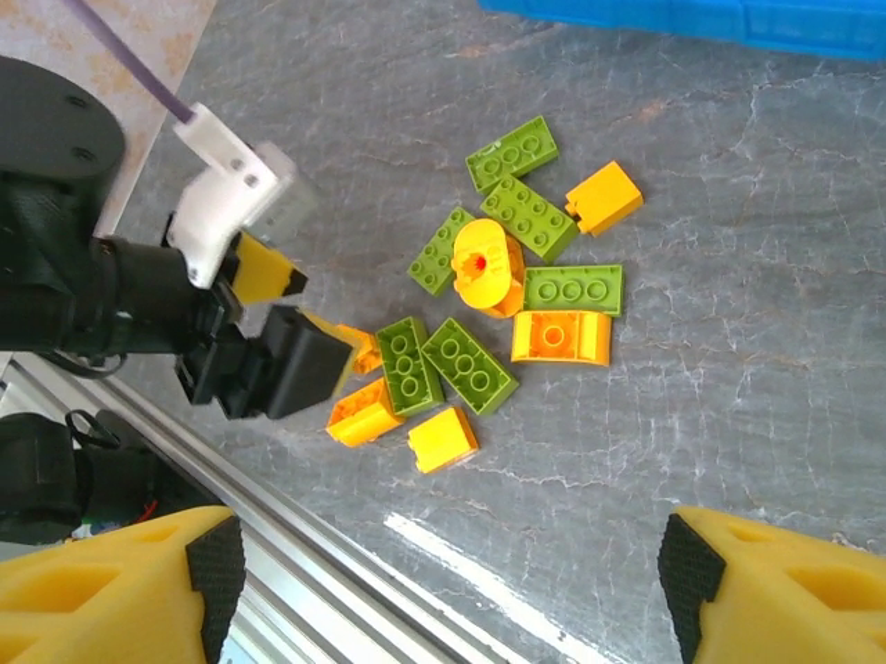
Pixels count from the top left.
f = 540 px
Q: If this photo were flipped top-to-bottom, on which side of centre would the blue bin at 835,28 be: left or right?
A: right
Q: Would the blue bin at 835,28 get closer to the centre if the camera's view shifted left?
A: no
